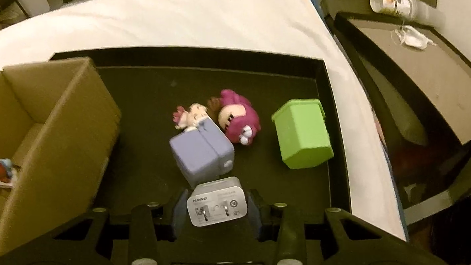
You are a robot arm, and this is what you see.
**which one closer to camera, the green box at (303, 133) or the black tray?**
The green box.

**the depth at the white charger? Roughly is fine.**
5 inches.

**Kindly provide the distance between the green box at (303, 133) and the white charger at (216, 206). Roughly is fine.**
5 inches.

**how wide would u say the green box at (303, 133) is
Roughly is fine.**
2 inches.

